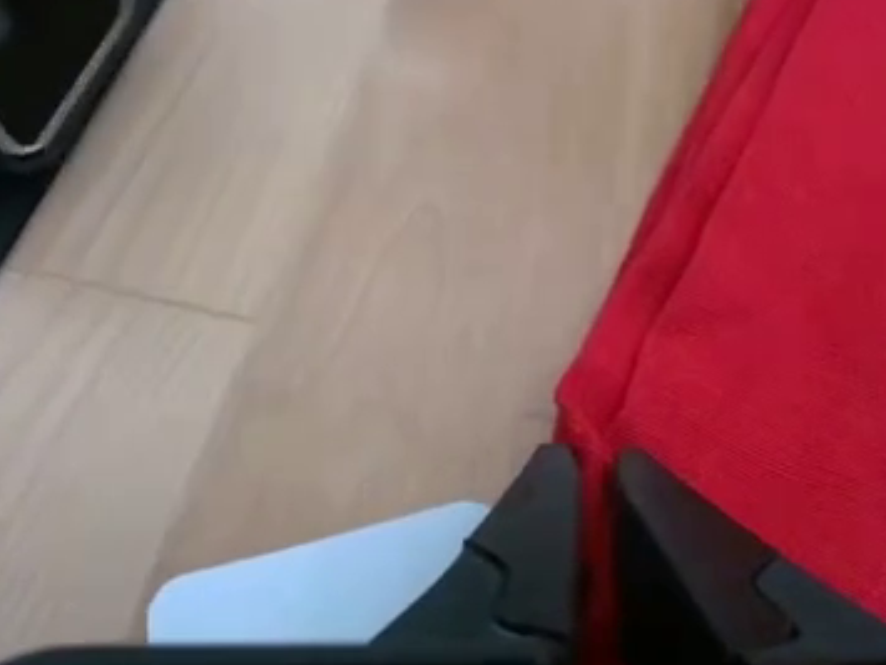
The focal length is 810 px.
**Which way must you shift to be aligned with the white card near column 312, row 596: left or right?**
Going by the photo, left.

